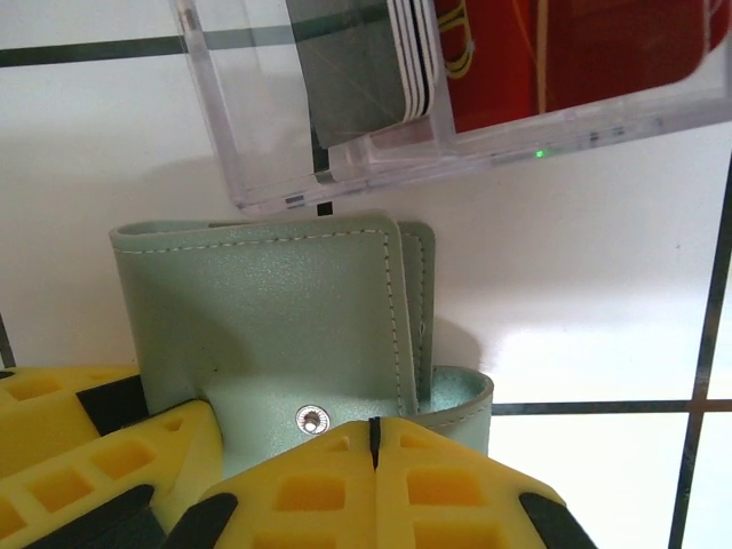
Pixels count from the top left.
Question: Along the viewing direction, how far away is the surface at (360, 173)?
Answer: approx. 0.11 metres

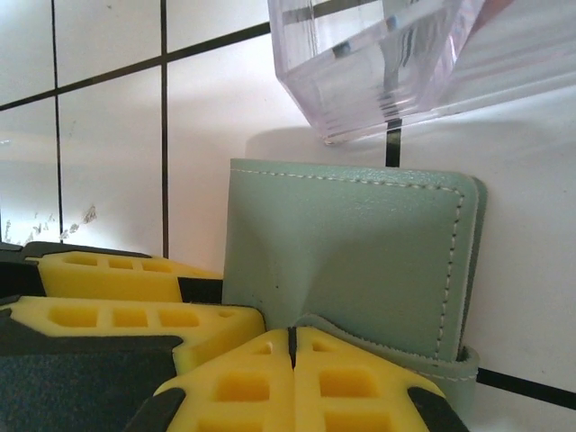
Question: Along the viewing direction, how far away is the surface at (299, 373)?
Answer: approx. 0.07 metres

